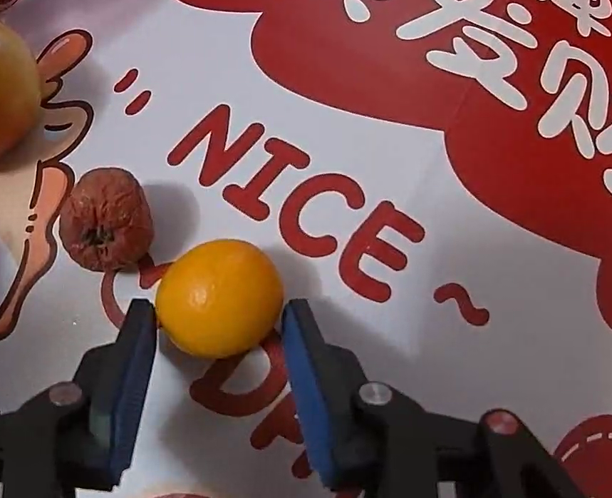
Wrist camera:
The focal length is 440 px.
- point (94, 344) or point (328, 168) farther away: point (328, 168)
- depth reading for point (453, 466): 0.076 metres
- estimated 3D distance, point (94, 344) to point (348, 474): 0.094 metres
